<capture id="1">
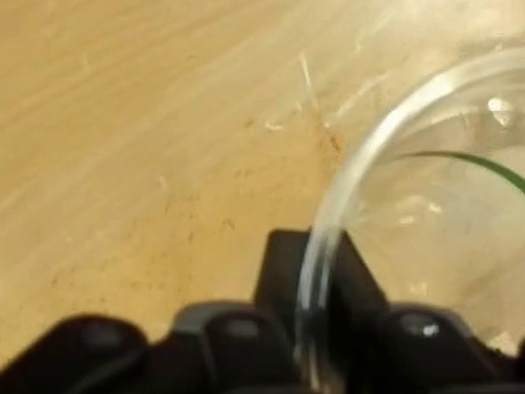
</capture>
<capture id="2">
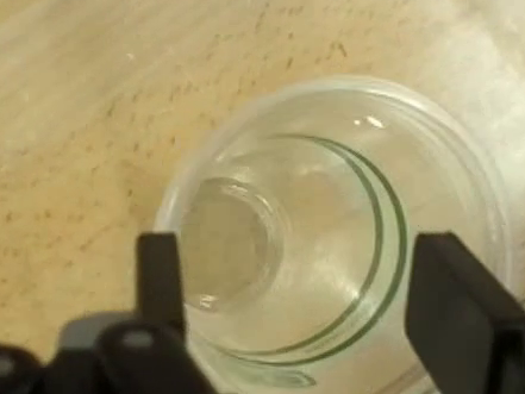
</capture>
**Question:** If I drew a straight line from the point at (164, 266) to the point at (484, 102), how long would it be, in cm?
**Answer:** 23.3 cm

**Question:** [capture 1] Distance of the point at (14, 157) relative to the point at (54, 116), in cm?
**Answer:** 2.7 cm

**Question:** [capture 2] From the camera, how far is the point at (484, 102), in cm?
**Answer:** 35.5 cm

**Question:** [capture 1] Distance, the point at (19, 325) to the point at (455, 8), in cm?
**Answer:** 27.2 cm

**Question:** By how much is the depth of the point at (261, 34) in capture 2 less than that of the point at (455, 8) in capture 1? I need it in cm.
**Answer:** 13.7 cm

